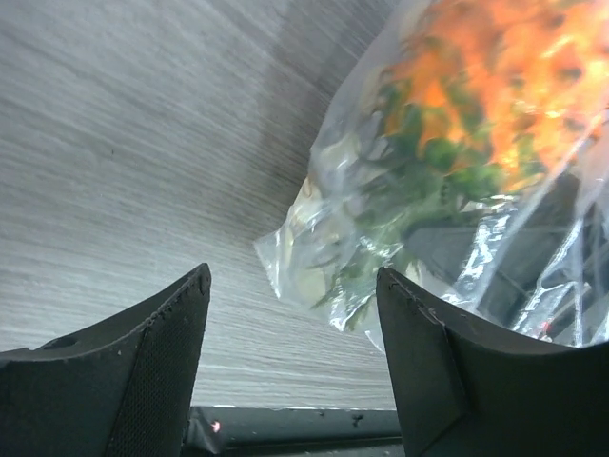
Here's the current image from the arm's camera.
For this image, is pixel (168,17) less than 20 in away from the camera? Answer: Yes
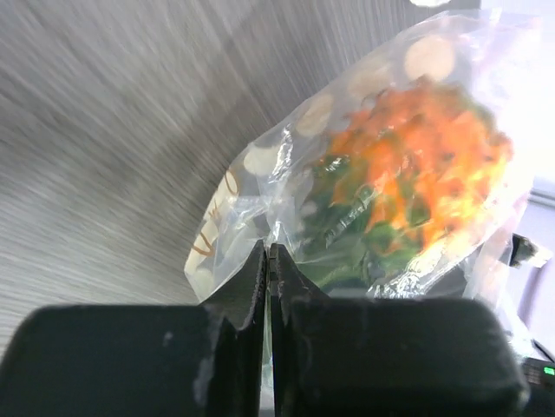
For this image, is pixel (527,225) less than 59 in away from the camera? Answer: Yes
